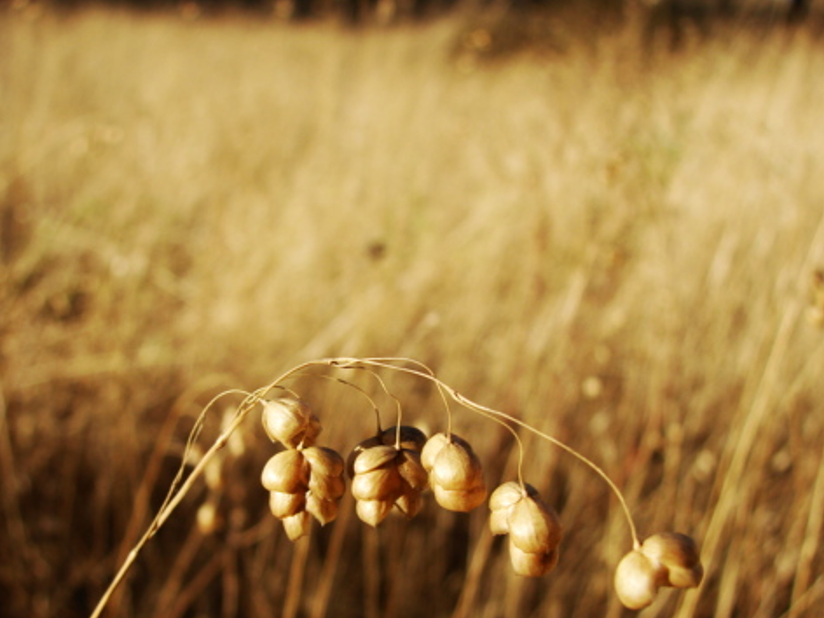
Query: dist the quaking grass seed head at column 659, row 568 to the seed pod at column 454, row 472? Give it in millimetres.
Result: 36 millimetres.
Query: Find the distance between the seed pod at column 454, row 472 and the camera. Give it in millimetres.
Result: 146 millimetres.
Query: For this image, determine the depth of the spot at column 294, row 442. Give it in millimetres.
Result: 152 millimetres.
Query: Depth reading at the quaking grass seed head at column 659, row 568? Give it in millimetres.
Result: 151 millimetres.
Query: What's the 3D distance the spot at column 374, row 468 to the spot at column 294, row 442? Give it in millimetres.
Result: 14 millimetres.
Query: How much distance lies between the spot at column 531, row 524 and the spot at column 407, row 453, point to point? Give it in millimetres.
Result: 22 millimetres.
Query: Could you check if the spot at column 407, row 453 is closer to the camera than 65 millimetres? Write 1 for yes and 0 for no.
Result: 0
